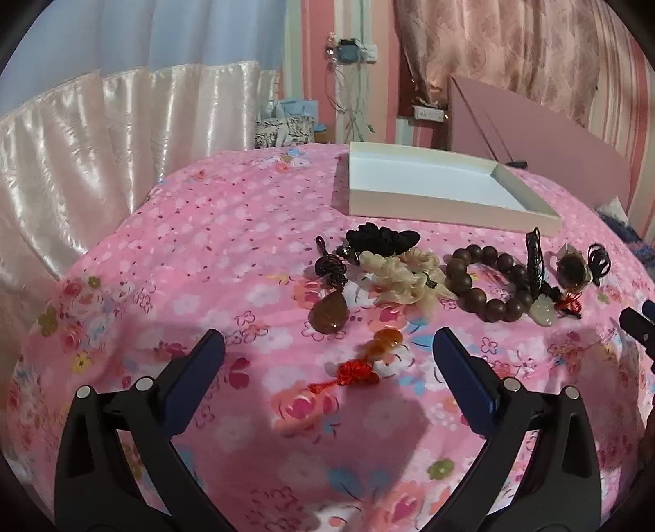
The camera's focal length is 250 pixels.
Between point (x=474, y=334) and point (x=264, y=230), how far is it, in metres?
0.225 m

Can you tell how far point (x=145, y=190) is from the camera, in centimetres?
36.3 cm

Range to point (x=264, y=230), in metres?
0.268 m

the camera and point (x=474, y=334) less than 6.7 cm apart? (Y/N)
N

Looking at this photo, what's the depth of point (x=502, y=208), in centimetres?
25.6 cm

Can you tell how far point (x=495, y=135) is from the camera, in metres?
0.904 m

